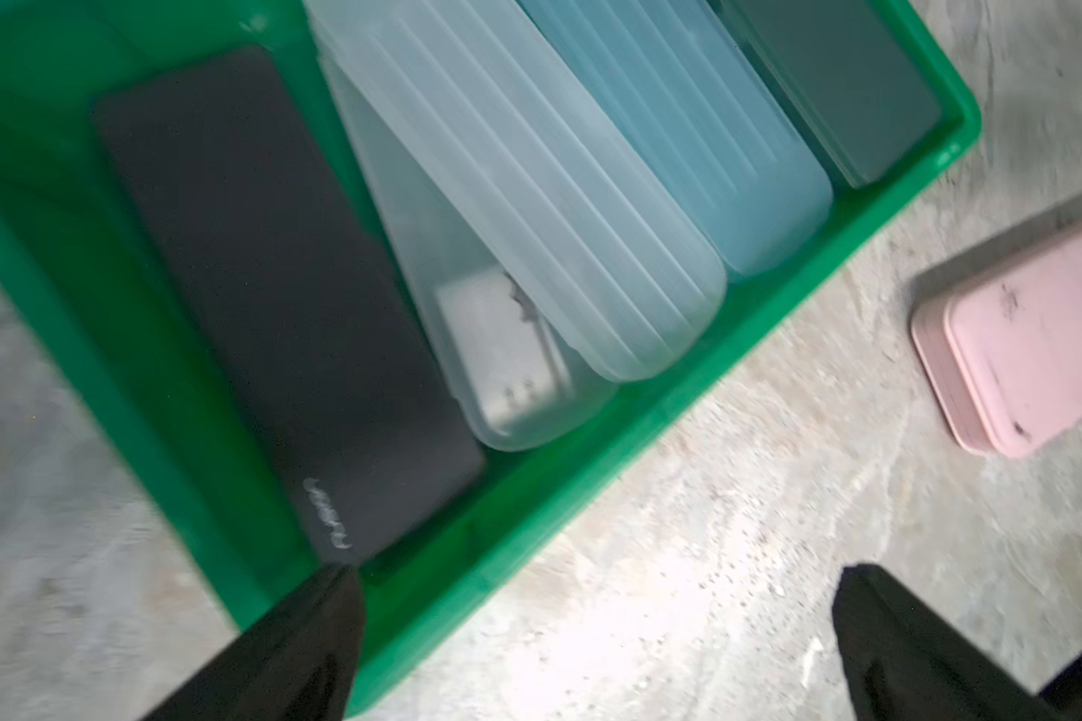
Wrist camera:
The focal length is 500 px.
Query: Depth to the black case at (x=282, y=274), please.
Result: 0.195 m
